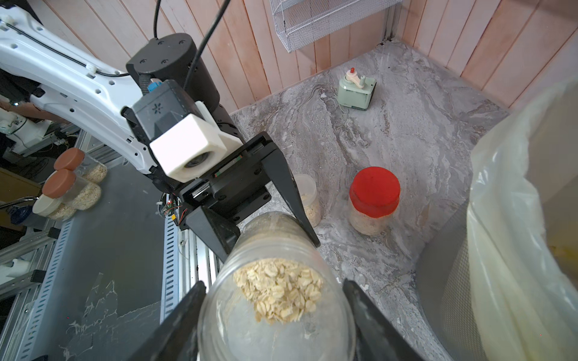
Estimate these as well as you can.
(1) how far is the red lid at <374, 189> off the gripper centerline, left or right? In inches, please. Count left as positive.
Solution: -5.6
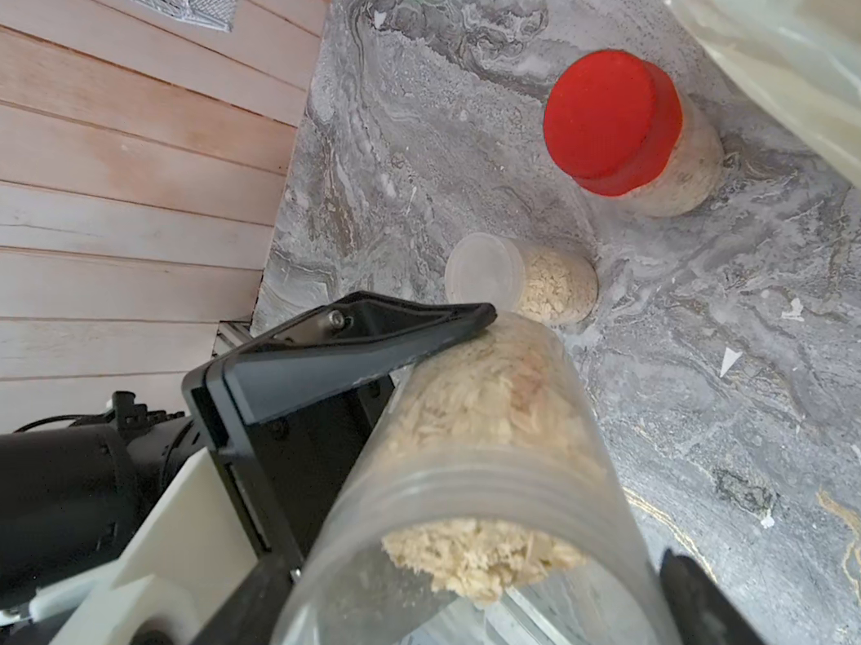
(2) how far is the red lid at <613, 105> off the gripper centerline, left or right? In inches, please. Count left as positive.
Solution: -2.6
